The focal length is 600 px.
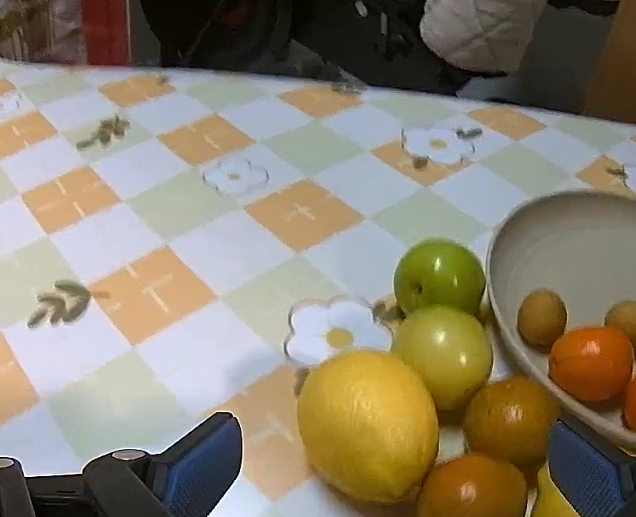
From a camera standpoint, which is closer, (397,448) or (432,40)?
(397,448)

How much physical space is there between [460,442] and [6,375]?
231mm

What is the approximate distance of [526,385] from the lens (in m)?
0.245

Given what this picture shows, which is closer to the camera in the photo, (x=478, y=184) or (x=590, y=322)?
(x=590, y=322)

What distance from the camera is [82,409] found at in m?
0.268

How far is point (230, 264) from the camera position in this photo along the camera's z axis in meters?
0.342

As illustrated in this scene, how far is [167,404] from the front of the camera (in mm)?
274

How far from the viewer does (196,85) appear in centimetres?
50.0

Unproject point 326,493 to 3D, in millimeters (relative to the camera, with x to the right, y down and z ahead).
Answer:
(2, 101, 246)

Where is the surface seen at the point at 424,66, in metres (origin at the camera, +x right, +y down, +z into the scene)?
(0.196, -0.369, 1.092)

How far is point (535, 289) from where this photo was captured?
32.9 centimetres

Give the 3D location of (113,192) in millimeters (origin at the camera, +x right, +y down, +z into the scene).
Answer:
(-138, -45, 386)

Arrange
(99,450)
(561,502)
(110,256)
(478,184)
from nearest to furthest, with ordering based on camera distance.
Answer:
1. (561,502)
2. (99,450)
3. (110,256)
4. (478,184)

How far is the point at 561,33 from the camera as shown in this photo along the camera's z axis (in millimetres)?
1162

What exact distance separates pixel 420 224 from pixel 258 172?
11.6 cm

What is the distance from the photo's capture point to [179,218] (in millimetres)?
369

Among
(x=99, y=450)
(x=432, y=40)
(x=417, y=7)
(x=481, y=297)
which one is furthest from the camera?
(x=417, y=7)

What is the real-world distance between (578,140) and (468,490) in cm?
36.7

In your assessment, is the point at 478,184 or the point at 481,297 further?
the point at 478,184

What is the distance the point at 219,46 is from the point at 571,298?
1.176 m

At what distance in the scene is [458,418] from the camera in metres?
0.273

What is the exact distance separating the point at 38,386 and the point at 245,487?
11.8 centimetres

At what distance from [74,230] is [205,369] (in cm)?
13.9
